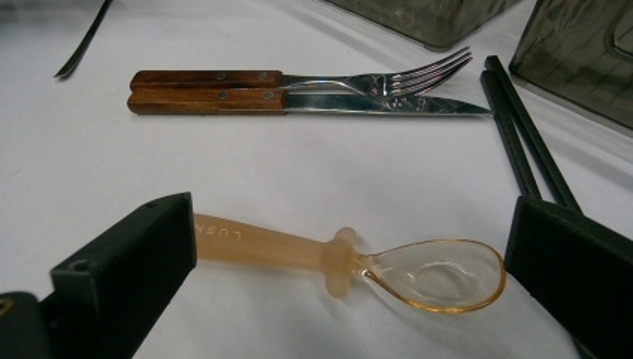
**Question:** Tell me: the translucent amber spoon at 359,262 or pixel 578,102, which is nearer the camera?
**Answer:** the translucent amber spoon at 359,262

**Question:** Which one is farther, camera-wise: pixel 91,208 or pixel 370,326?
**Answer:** pixel 91,208

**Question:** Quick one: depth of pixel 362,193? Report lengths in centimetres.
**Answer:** 14.6 cm

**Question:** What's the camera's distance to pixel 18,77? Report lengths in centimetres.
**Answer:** 24.2 cm

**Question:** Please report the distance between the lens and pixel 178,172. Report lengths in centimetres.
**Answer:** 16.6 cm

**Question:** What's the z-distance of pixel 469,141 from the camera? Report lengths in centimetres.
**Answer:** 15.6 cm

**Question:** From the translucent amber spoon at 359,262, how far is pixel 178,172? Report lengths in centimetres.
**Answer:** 10.3 cm

